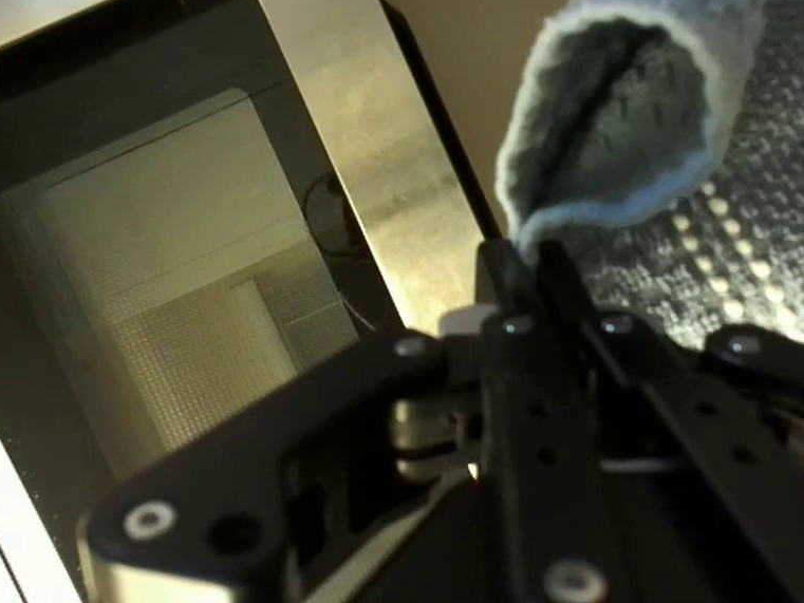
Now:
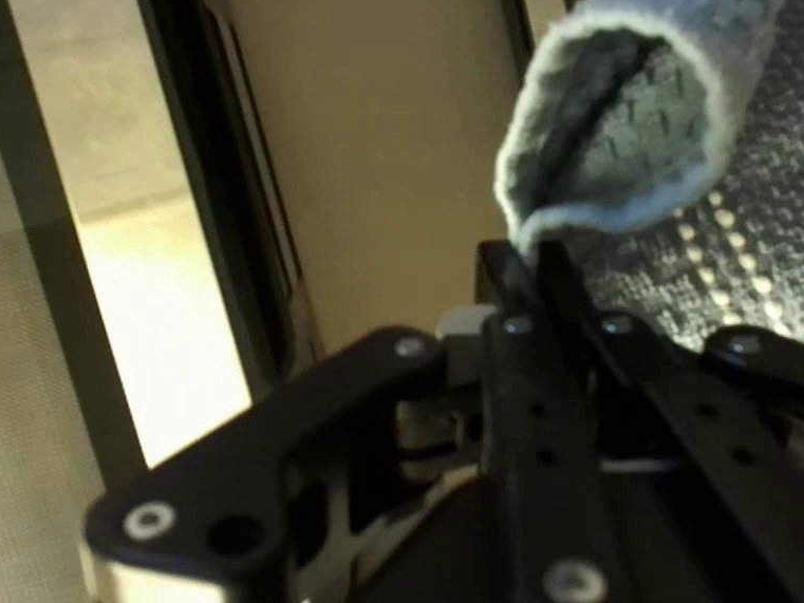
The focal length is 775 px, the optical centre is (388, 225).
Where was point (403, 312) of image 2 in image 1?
hidden
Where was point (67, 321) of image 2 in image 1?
hidden
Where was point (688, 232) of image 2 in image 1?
moved
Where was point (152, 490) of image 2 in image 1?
on the gripper
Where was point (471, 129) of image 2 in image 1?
hidden
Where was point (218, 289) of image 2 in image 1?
hidden
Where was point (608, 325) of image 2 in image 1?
on the gripper
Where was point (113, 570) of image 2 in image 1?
on the gripper
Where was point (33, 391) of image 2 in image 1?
hidden
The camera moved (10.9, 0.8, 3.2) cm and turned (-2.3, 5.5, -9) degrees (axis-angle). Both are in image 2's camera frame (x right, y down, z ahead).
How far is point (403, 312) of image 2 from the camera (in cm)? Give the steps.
Match in image 1: hidden, so can't triangulate
Estimated depth ≈ 76.8 cm
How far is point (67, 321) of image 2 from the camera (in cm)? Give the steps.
Match in image 1: hidden, so can't triangulate
Estimated depth ≈ 38.5 cm
